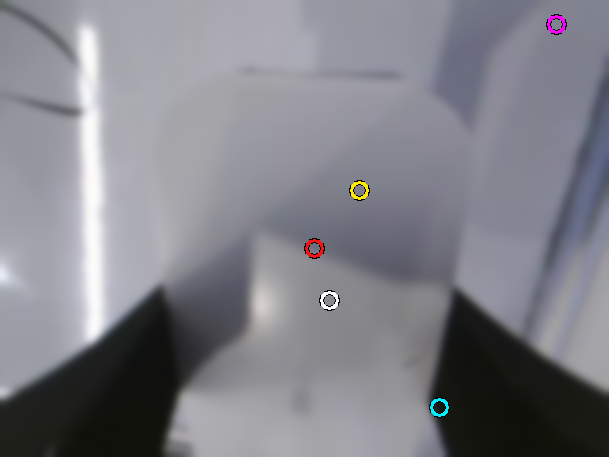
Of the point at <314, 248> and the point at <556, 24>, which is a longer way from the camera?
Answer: the point at <556, 24>
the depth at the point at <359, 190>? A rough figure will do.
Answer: 9 cm
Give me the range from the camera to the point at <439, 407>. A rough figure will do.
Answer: 10 cm
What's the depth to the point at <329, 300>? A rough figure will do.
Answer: 10 cm
